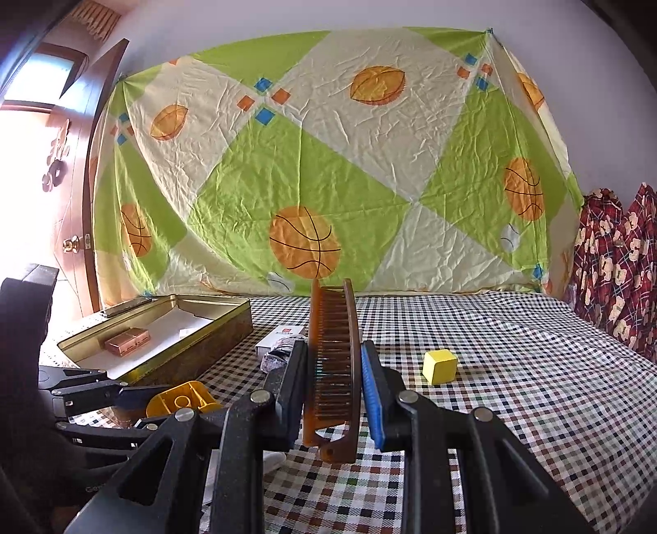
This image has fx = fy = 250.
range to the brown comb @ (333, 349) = 0.115 m.
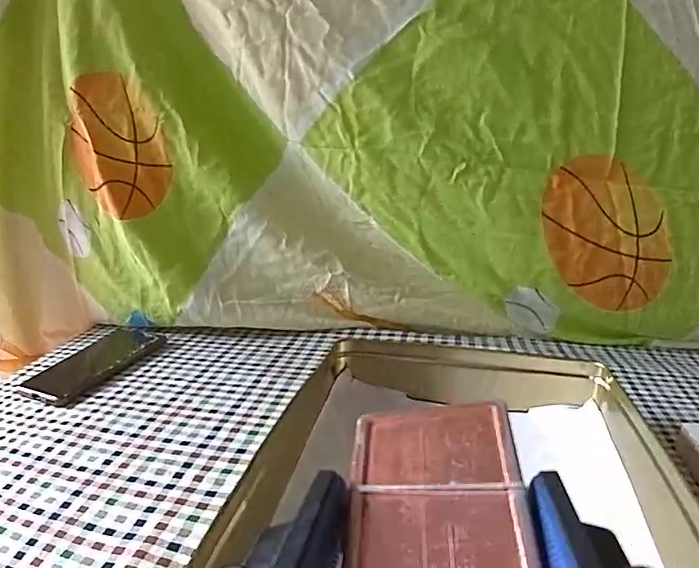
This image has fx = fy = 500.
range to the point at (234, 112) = 0.477 m.
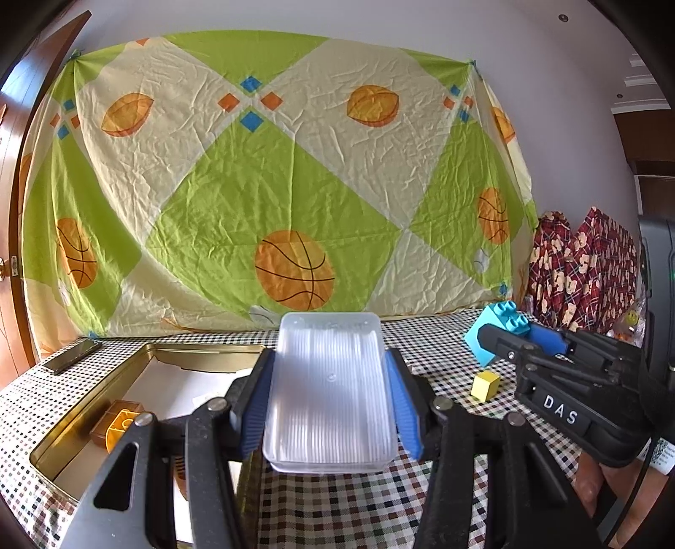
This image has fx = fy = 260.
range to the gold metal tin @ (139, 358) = 0.283 m.
